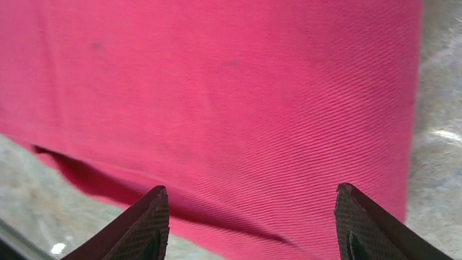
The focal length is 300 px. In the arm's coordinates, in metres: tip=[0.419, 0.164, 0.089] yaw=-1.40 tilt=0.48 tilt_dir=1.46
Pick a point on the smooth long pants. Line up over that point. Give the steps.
Smooth long pants: at (228, 60)
Where the gripper would land: (306, 126)
Gap right in the image ≈ -0.049 m
Gap up in the image ≈ 0.026 m
Image right, in the arm's axes = (cos(yaw), sin(yaw)) = (cos(-1.40), sin(-1.40)) = (0.170, -0.985)
Image up, in the arm's axes = (-sin(yaw), cos(yaw)) = (0.985, 0.170)
Move = gap right * image right + gap up * image up = -0.049 * (0.170, -0.985) + 0.026 * (0.985, 0.170) = (0.017, 0.053) m
Goal = tip + move = (0.419, 0.164) + (0.017, 0.053) = (0.436, 0.217) m
Distance to move = sqrt(0.017^2 + 0.053^2) = 0.056 m
Lined up to begin with (within 0.02 m)? 0.056 >= 0.02, so no
